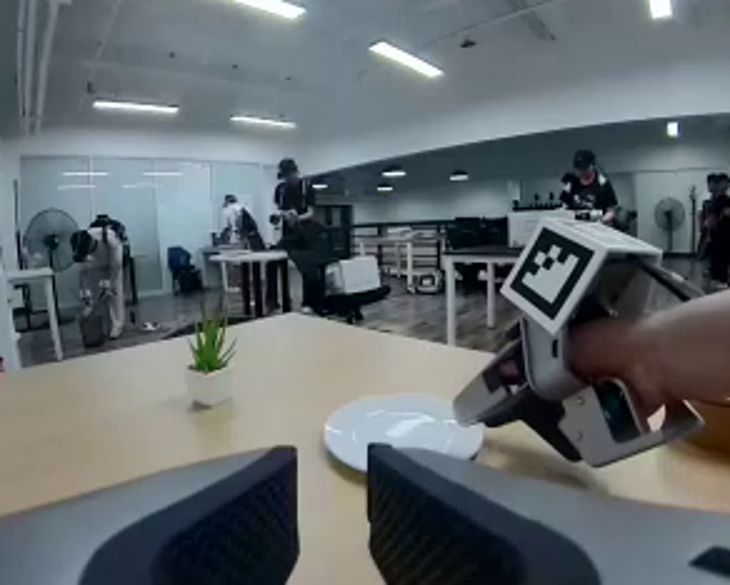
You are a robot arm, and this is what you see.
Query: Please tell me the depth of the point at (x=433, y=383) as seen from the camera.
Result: around 49.8cm
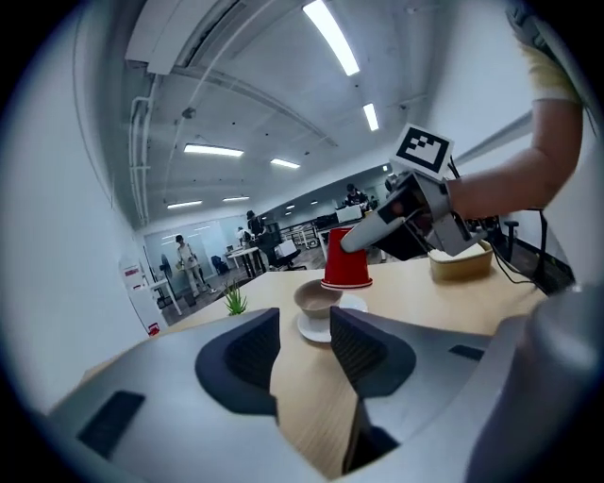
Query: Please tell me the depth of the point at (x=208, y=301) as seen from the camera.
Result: around 252.0cm
